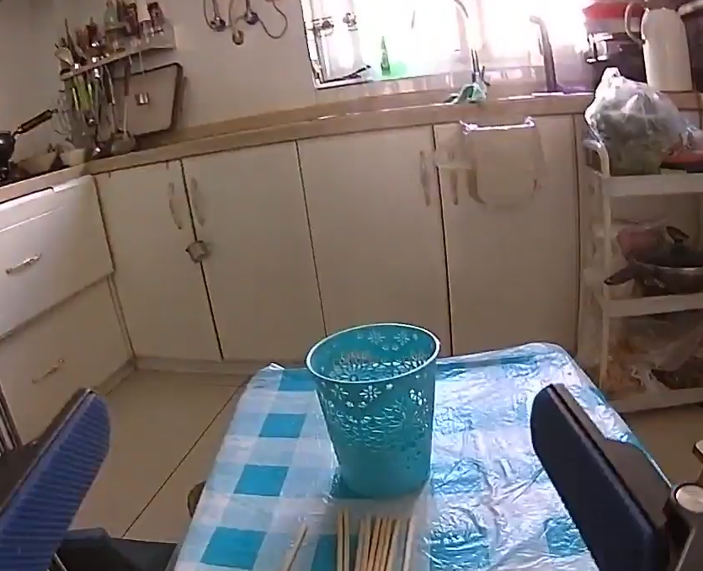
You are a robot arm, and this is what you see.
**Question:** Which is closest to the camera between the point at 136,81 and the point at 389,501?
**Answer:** the point at 389,501

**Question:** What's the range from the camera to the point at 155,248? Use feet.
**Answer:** 5.1 ft

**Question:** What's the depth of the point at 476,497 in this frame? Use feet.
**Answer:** 1.7 ft

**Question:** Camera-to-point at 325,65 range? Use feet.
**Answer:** 5.9 ft

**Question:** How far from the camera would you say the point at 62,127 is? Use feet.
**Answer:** 6.2 ft

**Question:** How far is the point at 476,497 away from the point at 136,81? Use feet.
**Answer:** 6.4 ft

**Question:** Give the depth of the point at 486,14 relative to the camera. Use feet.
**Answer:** 5.4 ft

